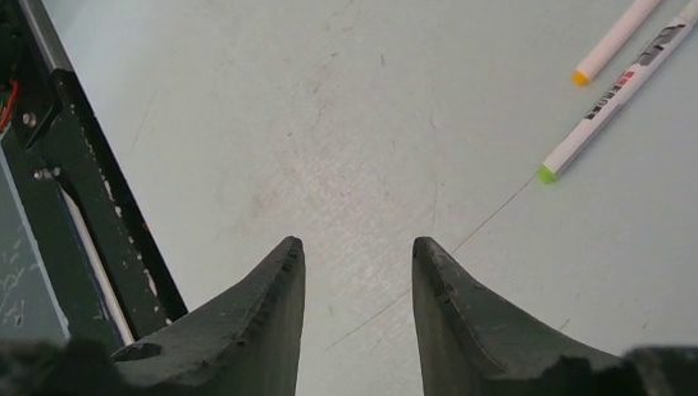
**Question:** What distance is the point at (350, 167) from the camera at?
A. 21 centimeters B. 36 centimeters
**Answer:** B

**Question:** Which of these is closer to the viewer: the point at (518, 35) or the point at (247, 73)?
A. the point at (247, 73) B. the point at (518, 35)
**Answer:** B

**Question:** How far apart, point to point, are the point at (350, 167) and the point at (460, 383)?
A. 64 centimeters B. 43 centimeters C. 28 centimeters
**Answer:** C

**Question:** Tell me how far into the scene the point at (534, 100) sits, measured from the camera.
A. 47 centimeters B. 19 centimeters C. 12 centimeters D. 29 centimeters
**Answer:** D

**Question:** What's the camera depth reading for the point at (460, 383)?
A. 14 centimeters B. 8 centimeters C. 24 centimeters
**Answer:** B

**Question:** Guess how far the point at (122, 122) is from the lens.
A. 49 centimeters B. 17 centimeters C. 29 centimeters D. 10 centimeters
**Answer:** A

